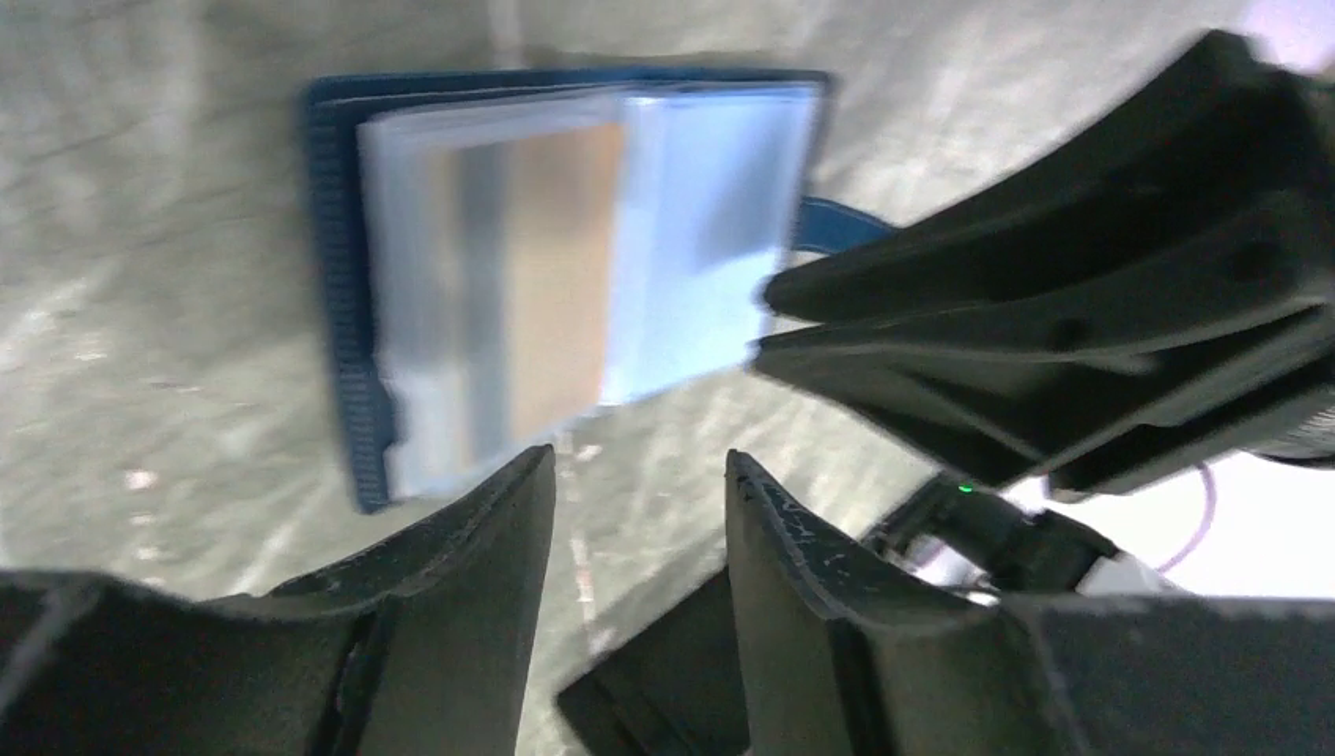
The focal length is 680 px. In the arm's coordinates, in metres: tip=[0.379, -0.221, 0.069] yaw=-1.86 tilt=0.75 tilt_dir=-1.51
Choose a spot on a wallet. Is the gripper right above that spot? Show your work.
Wallet: pixel (562, 213)
Going straight down, the gripper lands at: (515, 358)
Error right in the picture ~ 0.019 m
Error up in the picture ~ 0.036 m
Picture right, in the arm's axes = (cos(yaw), sin(yaw)) = (cos(-1.86), sin(-1.86)) = (-0.285, -0.958)
Picture up, in the arm's axes = (-sin(yaw), cos(yaw)) = (0.958, -0.285)
Move = error right * picture right + error up * picture up = 0.019 * (-0.285, -0.958) + 0.036 * (0.958, -0.285) = (0.029, -0.028) m
Goal = tip + move = (0.379, -0.221) + (0.029, -0.028) = (0.408, -0.249) m
Distance to move = sqrt(0.029**2 + (-0.028)**2) = 0.040 m
Lined up (within 0.02 m)? 0.040 >= 0.02, so no
